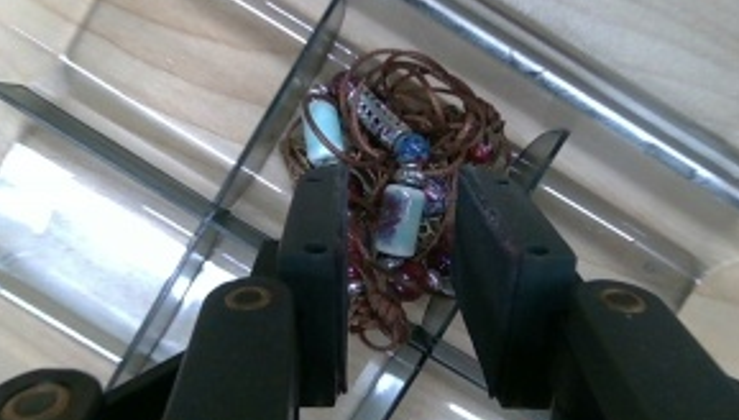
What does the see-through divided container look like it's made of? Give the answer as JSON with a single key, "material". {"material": "clear plastic"}
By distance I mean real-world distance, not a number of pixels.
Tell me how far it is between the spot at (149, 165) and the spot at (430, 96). 3.1 inches
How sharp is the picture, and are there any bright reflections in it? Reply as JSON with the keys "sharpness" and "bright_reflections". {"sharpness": "somewhat soft", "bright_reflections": true}
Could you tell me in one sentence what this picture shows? A black two-fingered gripper is positioned around a tangled bundle of brown cord and colourful beads resting on a clear divided tray over a light wood-grained surface.
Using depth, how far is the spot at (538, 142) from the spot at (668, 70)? 1.7 inches
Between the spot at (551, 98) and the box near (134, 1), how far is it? 4.5 inches
